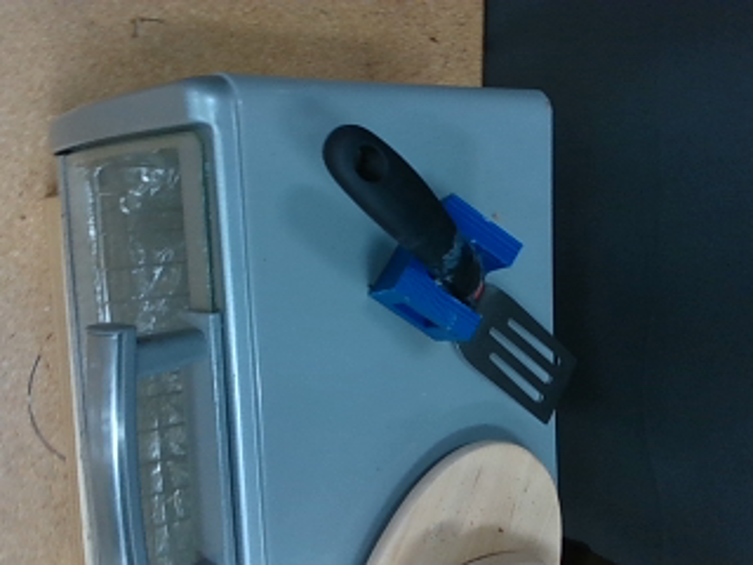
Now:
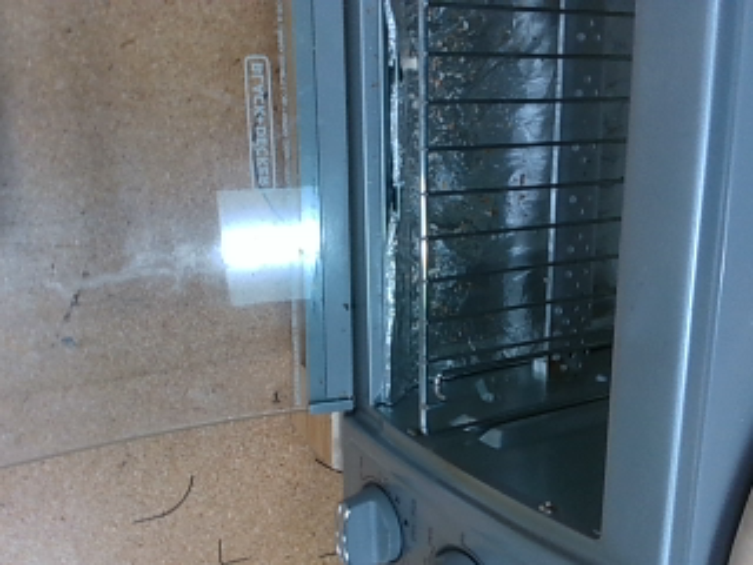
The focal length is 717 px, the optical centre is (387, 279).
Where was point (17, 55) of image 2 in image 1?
out of view
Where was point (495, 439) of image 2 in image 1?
out of view
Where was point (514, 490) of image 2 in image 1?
out of view
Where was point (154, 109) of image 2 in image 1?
out of view
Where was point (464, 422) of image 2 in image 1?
out of view
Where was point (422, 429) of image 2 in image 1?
out of view
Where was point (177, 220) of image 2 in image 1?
out of view
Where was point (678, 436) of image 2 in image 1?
out of view
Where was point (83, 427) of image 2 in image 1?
out of view
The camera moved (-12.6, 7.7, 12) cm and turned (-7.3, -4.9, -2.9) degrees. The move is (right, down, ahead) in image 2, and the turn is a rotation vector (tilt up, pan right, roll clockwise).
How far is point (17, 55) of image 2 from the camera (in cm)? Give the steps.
Same point in image 1: out of view, so can't triangulate
Depth ≈ 33.2 cm
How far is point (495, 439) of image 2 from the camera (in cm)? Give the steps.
Same point in image 1: out of view, so can't triangulate
Depth ≈ 32.0 cm
